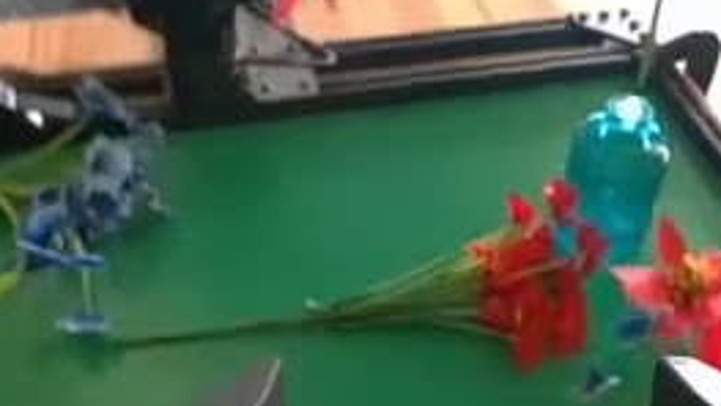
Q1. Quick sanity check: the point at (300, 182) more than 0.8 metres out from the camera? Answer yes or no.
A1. no

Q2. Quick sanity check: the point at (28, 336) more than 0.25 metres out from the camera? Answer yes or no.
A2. yes

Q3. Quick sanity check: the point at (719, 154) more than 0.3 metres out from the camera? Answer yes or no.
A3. yes

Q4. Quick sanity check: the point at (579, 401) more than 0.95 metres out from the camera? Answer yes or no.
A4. no

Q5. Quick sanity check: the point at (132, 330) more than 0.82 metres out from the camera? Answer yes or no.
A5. no

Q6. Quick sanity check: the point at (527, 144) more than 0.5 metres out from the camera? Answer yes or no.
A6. yes

